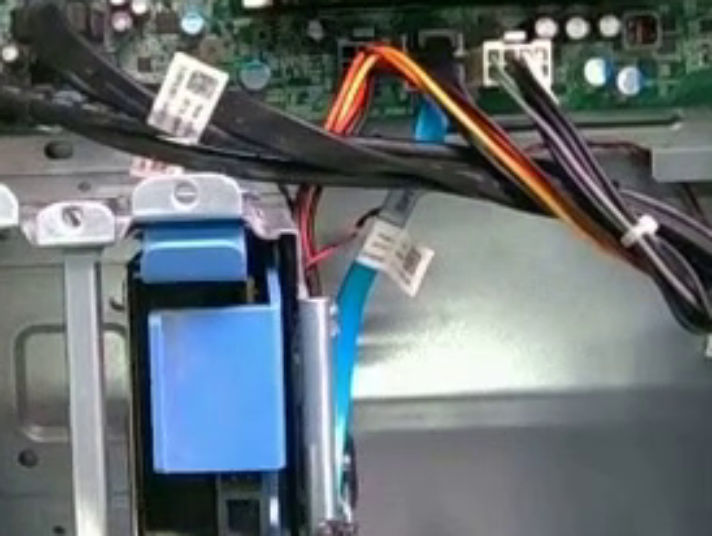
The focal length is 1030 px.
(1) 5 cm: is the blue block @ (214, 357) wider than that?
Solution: no
